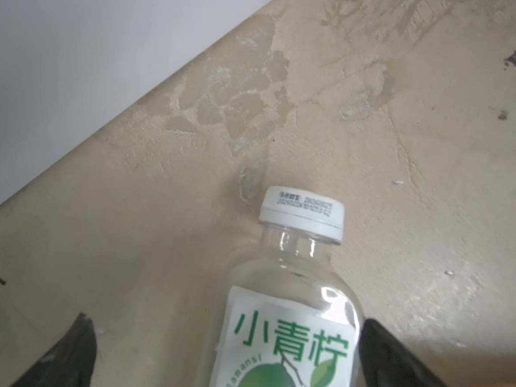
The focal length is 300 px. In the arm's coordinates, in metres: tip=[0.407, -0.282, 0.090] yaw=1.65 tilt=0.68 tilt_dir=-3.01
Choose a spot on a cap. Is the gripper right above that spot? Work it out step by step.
Cap: at (301, 209)
Where the gripper would land: (227, 310)
Gap right in the picture ≈ 0.032 m
Gap up in the picture ≈ 0.040 m
Picture right, in the arm's axes = (cos(yaw), sin(yaw)) = (cos(1.65), sin(1.65)) = (-0.079, 0.997)
Picture up, in the arm's axes = (-sin(yaw), cos(yaw)) = (-0.997, -0.079)
Move = gap right · picture right + gap up · picture up = 0.032 · (-0.079, 0.997) + 0.040 · (-0.997, -0.079) = (-0.042, 0.029) m
Target = tip + move = (0.407, -0.282) + (-0.042, 0.029) = (0.365, -0.253) m
Distance to move = √((-0.042)² + 0.029²) = 0.051 m
Lined up (within 0.02 m)? 0.051 ≥ 0.02, so no
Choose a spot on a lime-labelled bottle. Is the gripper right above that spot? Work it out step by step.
Lime-labelled bottle: at (277, 369)
Where the gripper would land: (227, 310)
Gap right in the picture ≈ 0.020 m
Gap up in the picture ≈ -0.021 m
Picture right, in the arm's axes = (cos(yaw), sin(yaw)) = (cos(1.65), sin(1.65)) = (-0.079, 0.997)
Picture up, in the arm's axes = (-sin(yaw), cos(yaw)) = (-0.997, -0.079)
Move = gap right · picture right + gap up · picture up = 0.020 · (-0.079, 0.997) + (-0.021) · (-0.997, -0.079) = (0.019, 0.022) m
Target = tip + move = (0.407, -0.282) + (0.019, 0.022) = (0.426, -0.260) m
Distance to move = √(0.019² + 0.022²) = 0.029 m
Lined up (within 0.02 m)? 0.029 ≥ 0.02, so no
